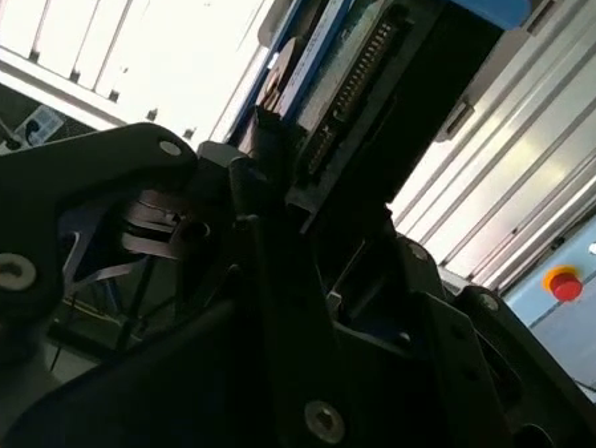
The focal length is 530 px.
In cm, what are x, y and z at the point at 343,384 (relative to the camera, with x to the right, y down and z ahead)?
(0.6, 2.2, 7.4)

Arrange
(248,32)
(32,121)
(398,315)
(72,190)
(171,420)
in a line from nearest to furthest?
(171,420), (72,190), (398,315), (248,32), (32,121)

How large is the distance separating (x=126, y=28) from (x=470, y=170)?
0.36 metres

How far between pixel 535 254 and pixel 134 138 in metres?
0.58

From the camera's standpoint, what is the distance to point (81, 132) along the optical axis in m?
1.41

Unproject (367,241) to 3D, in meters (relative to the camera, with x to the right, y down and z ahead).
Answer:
(0.016, 0.004, 0.123)

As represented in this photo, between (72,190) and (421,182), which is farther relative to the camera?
(421,182)

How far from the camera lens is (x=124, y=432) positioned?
0.197 ft

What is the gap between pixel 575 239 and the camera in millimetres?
548

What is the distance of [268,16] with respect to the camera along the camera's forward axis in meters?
0.45

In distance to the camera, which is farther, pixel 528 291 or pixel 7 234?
pixel 528 291

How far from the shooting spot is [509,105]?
50.4 cm

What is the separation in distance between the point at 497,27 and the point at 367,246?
5.4cm

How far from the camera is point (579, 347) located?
64.3 centimetres

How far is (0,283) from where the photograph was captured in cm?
6.6

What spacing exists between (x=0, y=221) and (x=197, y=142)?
464 mm

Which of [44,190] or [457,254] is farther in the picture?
[457,254]

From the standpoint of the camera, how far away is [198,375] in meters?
0.07

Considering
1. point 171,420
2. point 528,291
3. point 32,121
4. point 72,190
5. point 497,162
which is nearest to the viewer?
point 171,420

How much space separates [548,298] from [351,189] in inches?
21.64

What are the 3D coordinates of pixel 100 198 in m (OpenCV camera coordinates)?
(-0.035, -0.004, 0.091)

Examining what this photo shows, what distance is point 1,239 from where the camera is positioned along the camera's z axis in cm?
7.1

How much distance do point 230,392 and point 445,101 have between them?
0.232 ft
